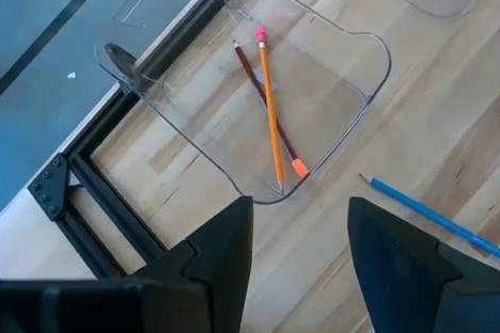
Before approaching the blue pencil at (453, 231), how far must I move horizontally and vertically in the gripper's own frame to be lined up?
To line the gripper up with the blue pencil at (453, 231) in its own frame, it should move 16.1 centimetres right and 12.7 centimetres down.
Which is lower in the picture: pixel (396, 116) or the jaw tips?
In the picture, the jaw tips appear lower than pixel (396, 116).
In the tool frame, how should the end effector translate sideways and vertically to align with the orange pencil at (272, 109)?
It's 1.4 centimetres left and 3.0 centimetres down in the gripper's frame.
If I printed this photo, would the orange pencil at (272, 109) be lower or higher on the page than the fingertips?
The orange pencil at (272, 109) is higher in the photo.
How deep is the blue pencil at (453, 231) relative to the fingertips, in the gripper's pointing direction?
Close to 19.0 centimetres.
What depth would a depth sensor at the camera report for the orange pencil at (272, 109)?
That's 39.2 centimetres.
